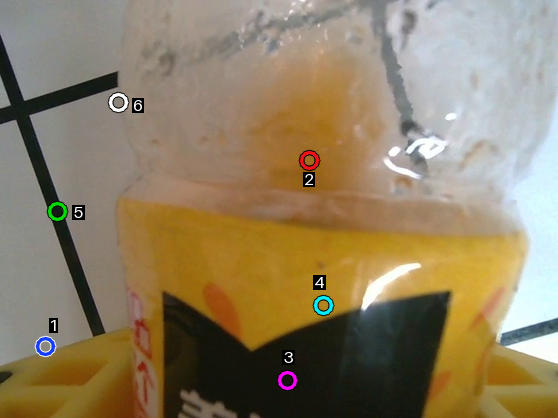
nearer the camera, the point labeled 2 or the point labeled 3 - the point labeled 3
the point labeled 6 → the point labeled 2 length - 2.1 inches
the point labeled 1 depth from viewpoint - 3.9 inches
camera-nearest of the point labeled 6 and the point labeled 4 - the point labeled 4
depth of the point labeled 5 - 3.7 inches
